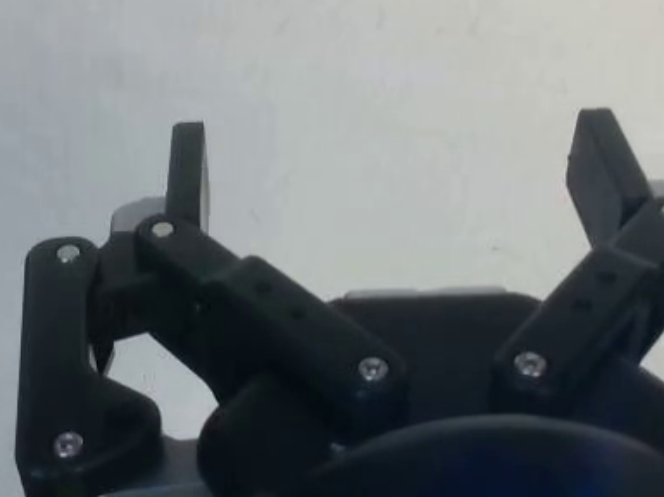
Operator: dist the point at (373, 176) to the point at (80, 28)?
(A) 18.9 cm (B) 9.8 cm
Robot: A
Operator: Distance, the point at (138, 66) to the point at (533, 225)?
(A) 25.9 cm (B) 17.0 cm (C) 11.2 cm
Robot: A
Operator: For this image, determine the depth of the point at (533, 225).
(A) 65.8 cm (B) 30.0 cm
Robot: A
Operator: the depth at the point at (156, 49)?
(A) 56.2 cm (B) 32.1 cm
Robot: A
Operator: I'm wondering how far the point at (547, 183) is from the point at (551, 0).
(A) 7.7 cm (B) 18.8 cm (C) 12.1 cm
Robot: C
Operator: Need depth of the point at (373, 176) from the camera.
(A) 6.7 cm (B) 14.1 cm (C) 62.6 cm (D) 29.7 cm
Robot: C
Operator: How far from the camera would you say the point at (138, 66) is?
(A) 56.9 cm (B) 36.4 cm
Robot: A
